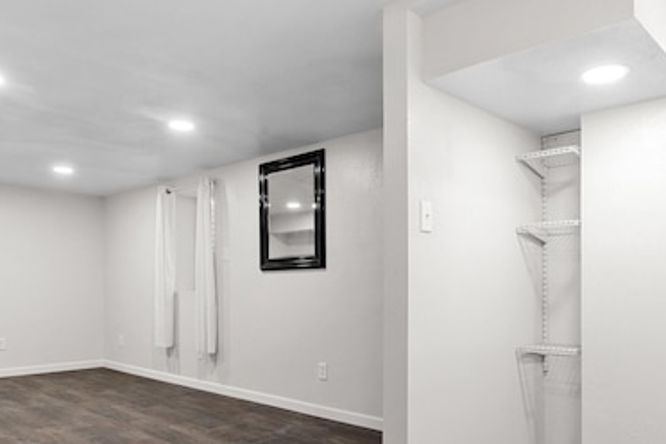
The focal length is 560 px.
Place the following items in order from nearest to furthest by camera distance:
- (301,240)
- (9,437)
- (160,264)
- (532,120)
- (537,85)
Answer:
(537,85) → (532,120) → (9,437) → (301,240) → (160,264)

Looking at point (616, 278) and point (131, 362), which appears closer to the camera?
point (616, 278)

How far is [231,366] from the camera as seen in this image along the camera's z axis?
5324 millimetres

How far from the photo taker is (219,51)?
292 centimetres

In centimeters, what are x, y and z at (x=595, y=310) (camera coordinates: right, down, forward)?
(132, 45, 275)

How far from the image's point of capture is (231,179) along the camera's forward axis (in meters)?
5.51

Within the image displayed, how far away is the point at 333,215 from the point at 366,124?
823mm

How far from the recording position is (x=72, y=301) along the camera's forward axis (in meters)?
6.99

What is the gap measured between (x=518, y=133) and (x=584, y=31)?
1.16m

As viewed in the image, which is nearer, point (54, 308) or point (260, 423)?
point (260, 423)

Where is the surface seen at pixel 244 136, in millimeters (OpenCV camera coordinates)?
(-701, -658, 4517)

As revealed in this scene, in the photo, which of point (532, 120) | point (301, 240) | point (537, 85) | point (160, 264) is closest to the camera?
point (537, 85)

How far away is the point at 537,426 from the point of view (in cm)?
310

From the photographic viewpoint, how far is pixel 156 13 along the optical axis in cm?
253

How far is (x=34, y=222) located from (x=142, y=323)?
177 centimetres

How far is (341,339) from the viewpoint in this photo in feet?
14.6

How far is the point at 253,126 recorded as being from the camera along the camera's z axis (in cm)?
422

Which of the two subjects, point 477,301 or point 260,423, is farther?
point 260,423

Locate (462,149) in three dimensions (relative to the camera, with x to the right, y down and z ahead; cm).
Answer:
(61, -33, 266)

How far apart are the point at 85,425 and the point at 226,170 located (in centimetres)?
264

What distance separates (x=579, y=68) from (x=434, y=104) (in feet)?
1.95

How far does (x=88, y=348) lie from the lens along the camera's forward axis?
7.08 meters

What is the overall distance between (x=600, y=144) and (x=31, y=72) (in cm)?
305
